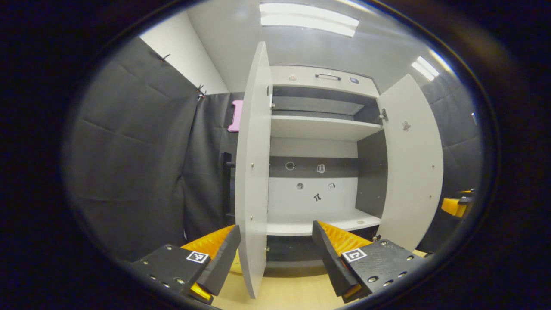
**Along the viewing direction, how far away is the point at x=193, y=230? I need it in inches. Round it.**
23 in

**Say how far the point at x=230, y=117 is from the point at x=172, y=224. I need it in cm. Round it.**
79 cm

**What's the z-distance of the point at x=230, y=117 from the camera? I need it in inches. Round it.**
27 in

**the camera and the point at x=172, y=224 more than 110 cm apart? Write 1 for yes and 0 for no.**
0

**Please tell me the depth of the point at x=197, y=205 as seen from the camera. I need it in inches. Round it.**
24 in

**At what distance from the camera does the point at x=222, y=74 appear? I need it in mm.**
1543 mm

